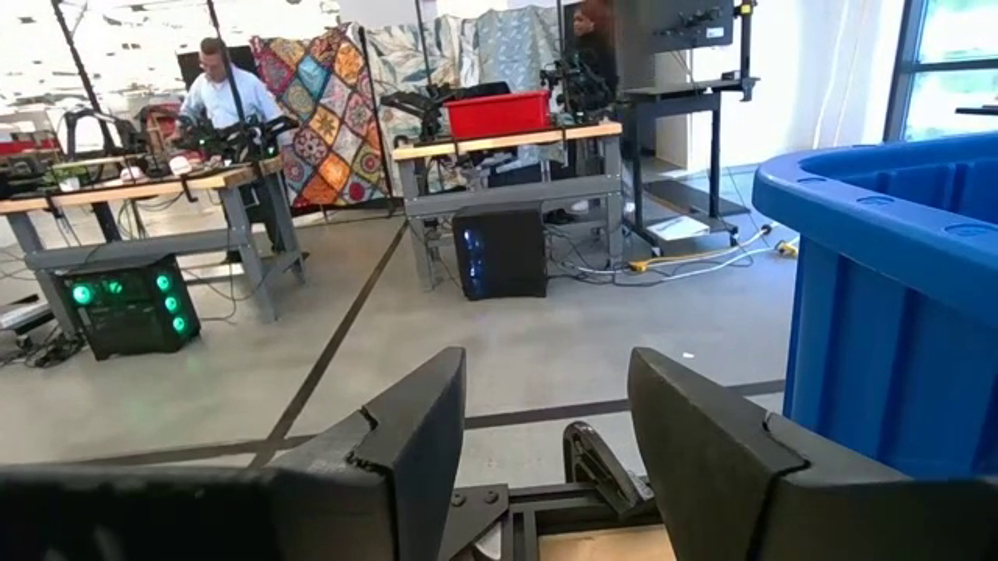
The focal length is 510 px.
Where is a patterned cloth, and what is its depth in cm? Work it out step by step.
Position in the image: (314, 70)
Opposite edges: (306, 41), (346, 204)
Size in the image = sqrt((346 - 306)^2 + (204 - 41)^2) = 168 px
Actual size ≈ 150.7 cm
Distance from the camera = focal length * actual size / size in the image = 510 * 150.7 / 168 = 457.5 cm
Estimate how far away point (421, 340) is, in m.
2.41
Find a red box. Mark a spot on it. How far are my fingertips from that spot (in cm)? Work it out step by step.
Where the fingertips would meet: pixel (550, 373), depth ≈ 11.0 cm
Red box: pixel (510, 114), depth ≈ 265.7 cm
Ahead = object depth - fingertip depth = 265.7 - 11.0 = 254.7 cm
Right of the fingertips ≈ 2.6 cm
Down from the fingertips ≈ -92.2 cm
Distance = sqrt(ahead^2 + right^2 + down^2) = sqrt(254.7^2 + 2.6^2 + (-92.2)^2) = 270.9 cm
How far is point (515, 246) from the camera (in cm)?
264.8
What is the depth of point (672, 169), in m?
5.29
